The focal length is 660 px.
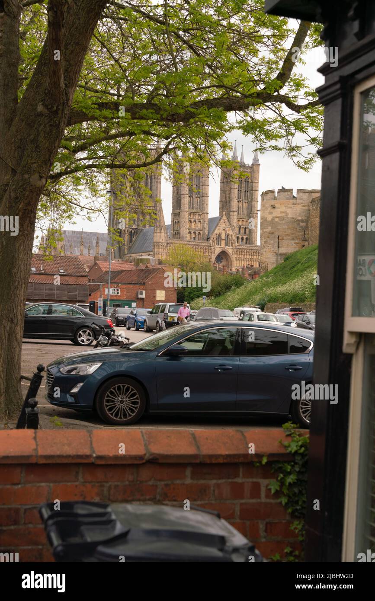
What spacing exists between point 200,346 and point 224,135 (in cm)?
480

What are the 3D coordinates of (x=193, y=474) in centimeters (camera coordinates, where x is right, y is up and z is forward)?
(3, -97, 371)

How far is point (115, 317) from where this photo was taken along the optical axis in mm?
55906

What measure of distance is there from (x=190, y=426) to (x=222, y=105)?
5779 mm

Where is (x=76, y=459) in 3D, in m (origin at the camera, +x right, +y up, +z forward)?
(-0.59, -0.85, 3.54)

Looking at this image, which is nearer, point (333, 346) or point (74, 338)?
point (333, 346)

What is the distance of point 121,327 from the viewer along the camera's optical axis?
5597 cm

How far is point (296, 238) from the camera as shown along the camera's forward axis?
239 ft

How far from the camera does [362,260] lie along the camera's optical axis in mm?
3334

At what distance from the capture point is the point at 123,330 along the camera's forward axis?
5009 cm

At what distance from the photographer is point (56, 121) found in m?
7.20

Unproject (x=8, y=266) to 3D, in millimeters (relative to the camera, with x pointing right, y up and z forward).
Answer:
(-2089, 395, 7723)

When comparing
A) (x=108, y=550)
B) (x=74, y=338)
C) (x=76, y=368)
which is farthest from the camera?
(x=74, y=338)

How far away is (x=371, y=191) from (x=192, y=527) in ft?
6.30

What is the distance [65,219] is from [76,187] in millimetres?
1124

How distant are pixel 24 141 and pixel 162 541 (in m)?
6.36

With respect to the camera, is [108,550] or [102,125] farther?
[102,125]

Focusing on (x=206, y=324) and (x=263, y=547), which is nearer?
(x=263, y=547)

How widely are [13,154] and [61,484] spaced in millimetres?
5133

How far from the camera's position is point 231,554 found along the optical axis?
2.08 metres

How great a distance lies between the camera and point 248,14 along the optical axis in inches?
487

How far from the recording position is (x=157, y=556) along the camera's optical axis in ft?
6.65

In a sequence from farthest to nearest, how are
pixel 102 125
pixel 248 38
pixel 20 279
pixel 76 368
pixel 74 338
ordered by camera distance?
pixel 74 338
pixel 102 125
pixel 248 38
pixel 76 368
pixel 20 279
